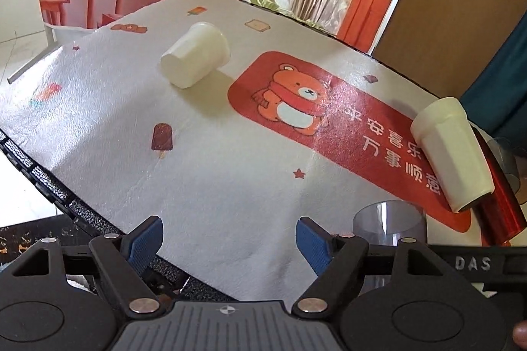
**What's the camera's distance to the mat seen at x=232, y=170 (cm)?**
27.0 cm or so.

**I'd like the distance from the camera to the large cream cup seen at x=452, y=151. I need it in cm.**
Estimated at 26.8 cm.

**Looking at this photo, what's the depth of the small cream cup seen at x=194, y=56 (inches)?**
About 11.9 in from the camera.

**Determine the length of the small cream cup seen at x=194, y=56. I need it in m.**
0.085 m.

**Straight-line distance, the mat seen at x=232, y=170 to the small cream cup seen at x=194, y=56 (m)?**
approx 0.135 m

